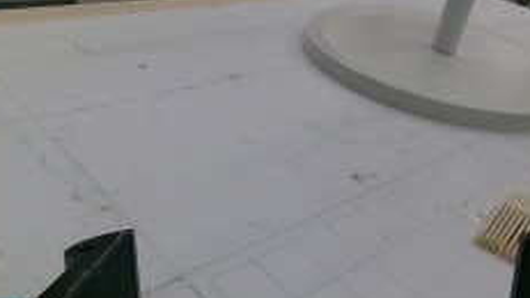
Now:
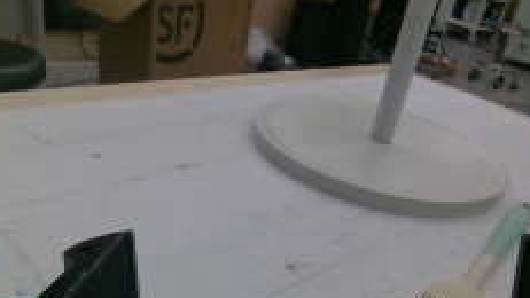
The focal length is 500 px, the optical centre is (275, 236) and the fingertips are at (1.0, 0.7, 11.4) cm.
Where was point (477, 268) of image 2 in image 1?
out of view
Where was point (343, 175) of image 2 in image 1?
[406, 86]
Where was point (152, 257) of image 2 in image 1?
[209, 165]
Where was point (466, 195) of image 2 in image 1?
out of view
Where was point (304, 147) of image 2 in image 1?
[362, 58]
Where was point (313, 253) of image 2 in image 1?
[379, 164]
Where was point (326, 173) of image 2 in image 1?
[389, 83]
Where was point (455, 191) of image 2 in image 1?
[528, 103]
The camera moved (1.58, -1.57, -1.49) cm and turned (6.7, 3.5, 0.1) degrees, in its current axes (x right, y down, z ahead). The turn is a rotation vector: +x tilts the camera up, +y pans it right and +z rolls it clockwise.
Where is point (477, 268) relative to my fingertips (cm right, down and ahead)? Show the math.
In image 1: out of view, so can't triangulate
Estimated depth ~ 27.8 cm
Right of the camera = (x - centre x) * depth / focal length = (477 - 275) * 27.8 / 500 = 11.2 cm
Down from the camera = (y - centre y) * depth / focal length = (268 - 236) * 27.8 / 500 = 1.8 cm
Offset = (right, down, depth) - fingertips = (11.2, 1.8, 27.8) - (1.0, 0.7, 11.4) = (10.2, 1.1, 16.4) cm
Would closing now pinch that exact spot? no
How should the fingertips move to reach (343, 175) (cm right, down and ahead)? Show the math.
In image 1: (406, 86)
Lens distortion: small
Without the rotation = (406, 86) rotated by (-6.7, -3.5, -0.1) degrees = (371, 149)
Disparity in x = 371 - 343 = 28 px
Pixels from centre = 371 - 275 = 96 px
Depth = (focal length * move right - pixels from centre * move ahead) / disparity = (500 * 1.58 - 96 * (-1.49)) / 28 = (790 - (-143.04)) / 28 = 933.04 / 28 = 33.3 cm
Right of the camera = (x - centre x) * depth / focal length = (343 - 275) * 33.3 / 500 = 4.5 cm
Down from the camera = (y - centre y) * depth / focal length = (175 - 236) * 33.3 / 500 = -4.1 cm
Offset = (right, down, depth) - fingertips = (4.5, -4.1, 33.3) - (1.0, 0.7, 11.4) = (3.5, -4.8, 21.9) cm
Would closing now pinch that exact spot? no
